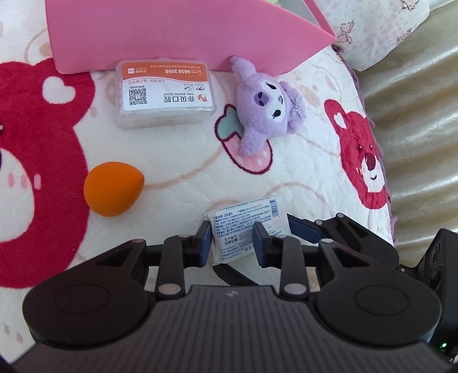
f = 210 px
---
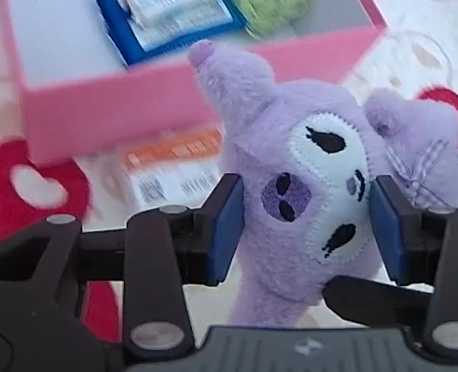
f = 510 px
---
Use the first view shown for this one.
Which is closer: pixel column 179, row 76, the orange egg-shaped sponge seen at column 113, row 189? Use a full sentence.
Comparing how far pixel column 179, row 76 and the orange egg-shaped sponge seen at column 113, row 189 are from the camera, the nearer is the orange egg-shaped sponge seen at column 113, row 189.

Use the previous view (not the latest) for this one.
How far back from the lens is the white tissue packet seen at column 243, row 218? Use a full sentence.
The depth of the white tissue packet seen at column 243, row 218 is 15.6 cm.

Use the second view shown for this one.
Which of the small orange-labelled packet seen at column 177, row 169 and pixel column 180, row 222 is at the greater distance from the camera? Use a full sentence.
From the camera's viewpoint, the farther of the small orange-labelled packet seen at column 177, row 169 and pixel column 180, row 222 is the small orange-labelled packet seen at column 177, row 169.

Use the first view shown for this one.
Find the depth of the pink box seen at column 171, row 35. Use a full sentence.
The distance from the camera to the pink box seen at column 171, row 35 is 14.5 cm.

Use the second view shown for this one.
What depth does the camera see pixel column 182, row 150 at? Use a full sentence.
The distance between the lens and pixel column 182, row 150 is 38.3 cm.

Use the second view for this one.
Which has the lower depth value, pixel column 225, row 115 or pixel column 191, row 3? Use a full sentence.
Out of pixel column 225, row 115 and pixel column 191, row 3, closest to the camera is pixel column 225, row 115.

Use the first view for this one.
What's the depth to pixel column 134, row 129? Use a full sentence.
The distance from the camera to pixel column 134, row 129 is 17.2 cm.

